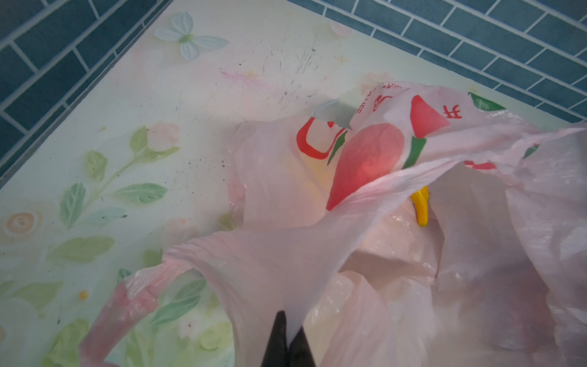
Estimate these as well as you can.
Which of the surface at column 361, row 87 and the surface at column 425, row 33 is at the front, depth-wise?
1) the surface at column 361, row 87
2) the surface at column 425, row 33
1) the surface at column 361, row 87
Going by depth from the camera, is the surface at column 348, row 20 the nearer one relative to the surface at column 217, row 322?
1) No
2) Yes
1) No
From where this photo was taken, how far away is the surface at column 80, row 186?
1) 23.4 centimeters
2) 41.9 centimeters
1) 23.4 centimeters
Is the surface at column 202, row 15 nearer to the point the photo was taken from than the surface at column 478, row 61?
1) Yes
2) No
1) Yes
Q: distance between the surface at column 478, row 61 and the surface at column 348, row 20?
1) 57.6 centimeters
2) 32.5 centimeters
2) 32.5 centimeters
